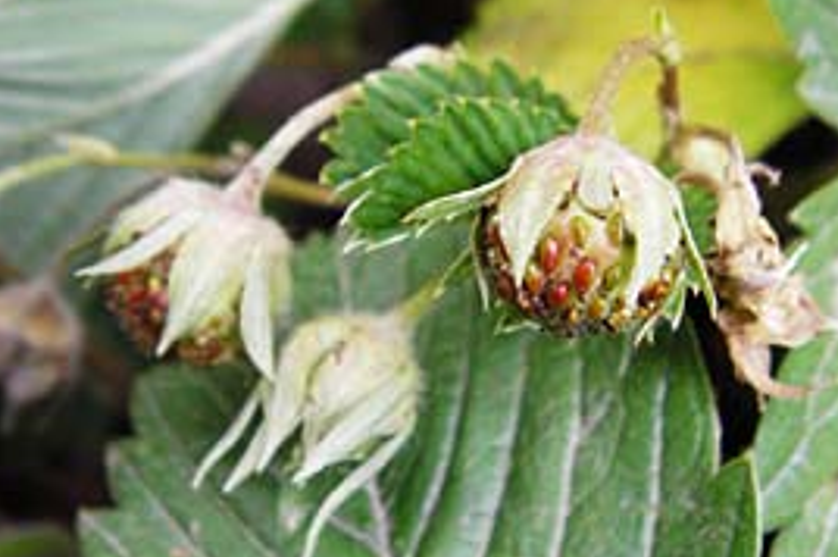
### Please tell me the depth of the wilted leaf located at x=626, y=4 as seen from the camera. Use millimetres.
214mm

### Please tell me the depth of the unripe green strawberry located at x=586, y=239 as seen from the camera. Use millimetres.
166mm

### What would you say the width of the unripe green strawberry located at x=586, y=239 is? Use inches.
0.4in

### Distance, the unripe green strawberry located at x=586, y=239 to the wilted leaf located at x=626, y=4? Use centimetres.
5.2cm

